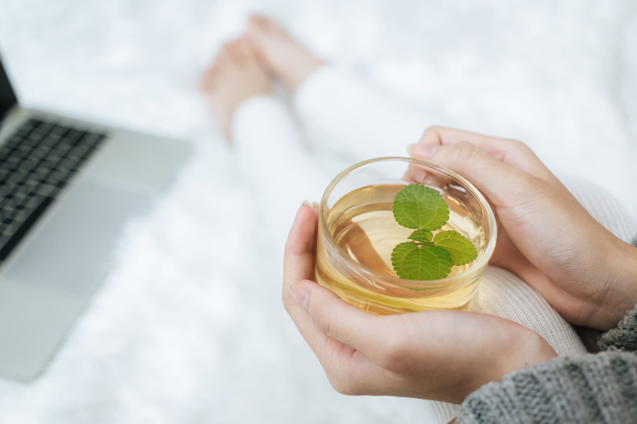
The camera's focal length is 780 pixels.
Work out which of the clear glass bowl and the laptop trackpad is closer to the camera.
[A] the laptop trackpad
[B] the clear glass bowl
[B]
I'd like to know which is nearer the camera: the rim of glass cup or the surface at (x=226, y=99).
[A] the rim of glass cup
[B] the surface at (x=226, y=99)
[A]
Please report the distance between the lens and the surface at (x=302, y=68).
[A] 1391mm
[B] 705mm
[B]
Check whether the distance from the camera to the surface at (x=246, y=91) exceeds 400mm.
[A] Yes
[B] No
[A]
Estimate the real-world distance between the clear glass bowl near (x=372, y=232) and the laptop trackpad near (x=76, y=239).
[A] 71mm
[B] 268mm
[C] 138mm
[B]
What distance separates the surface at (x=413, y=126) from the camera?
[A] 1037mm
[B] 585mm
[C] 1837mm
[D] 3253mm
[B]
